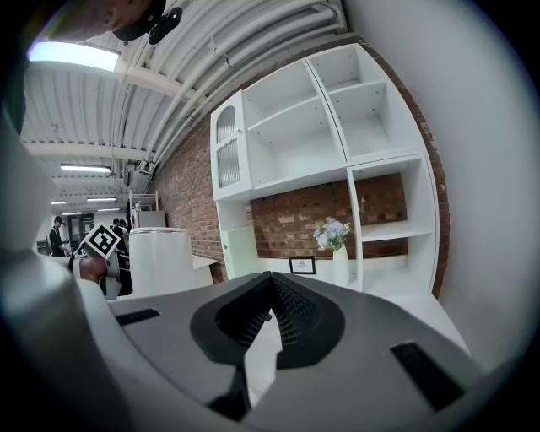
Input: The point near column 160, row 258 — depth?
Output: 0.177 metres
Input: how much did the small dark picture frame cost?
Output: i can't tell what it cost from a photo.
Input: I'd like the distance from the camera to the spot at pixel column 175, row 267.
Output: 0.196 metres
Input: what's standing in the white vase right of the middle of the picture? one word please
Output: flowers
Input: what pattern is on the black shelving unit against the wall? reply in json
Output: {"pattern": null, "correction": "the shelving unit is white, not black, and it looks plain"}
